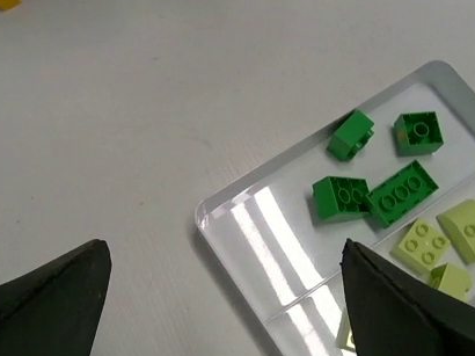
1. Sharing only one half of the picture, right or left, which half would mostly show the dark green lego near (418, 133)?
right
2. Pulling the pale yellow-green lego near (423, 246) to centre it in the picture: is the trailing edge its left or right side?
right
